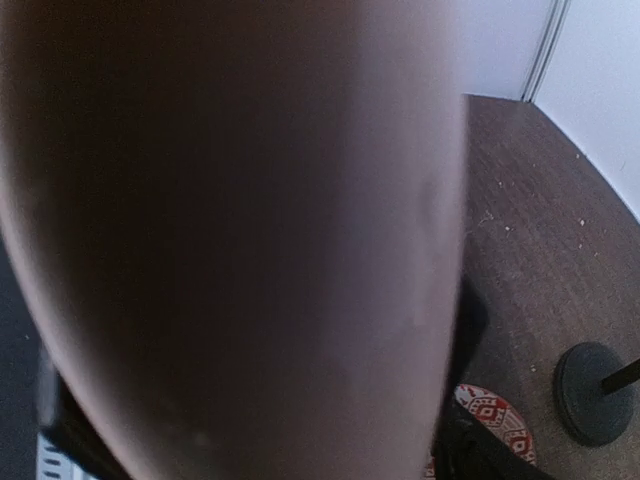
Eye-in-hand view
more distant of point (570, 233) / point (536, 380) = point (570, 233)
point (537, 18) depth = 21.1 in
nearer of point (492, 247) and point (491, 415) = point (491, 415)
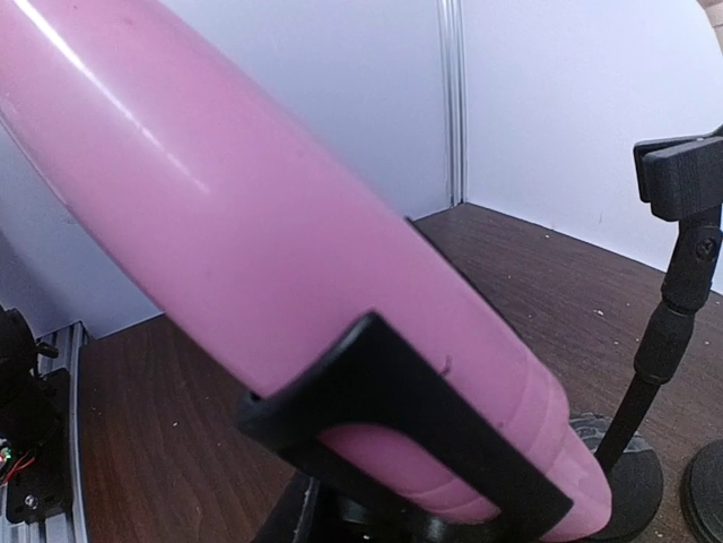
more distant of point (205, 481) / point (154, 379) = point (154, 379)
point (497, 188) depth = 27.5 in
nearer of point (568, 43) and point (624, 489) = point (624, 489)
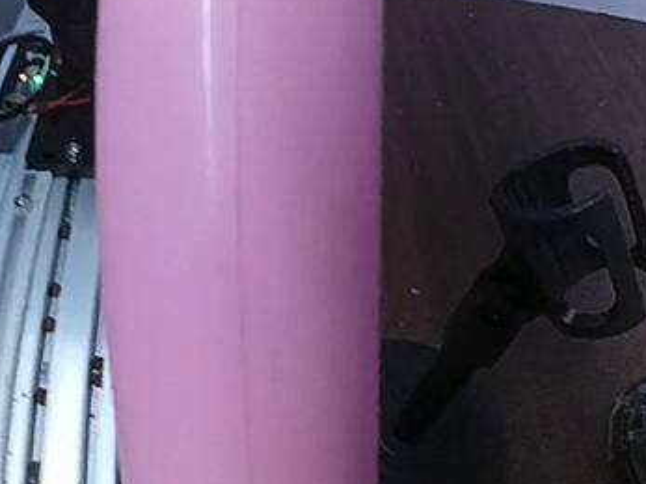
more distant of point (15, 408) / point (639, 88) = point (639, 88)
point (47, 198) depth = 14.6 in
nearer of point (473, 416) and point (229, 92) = point (229, 92)
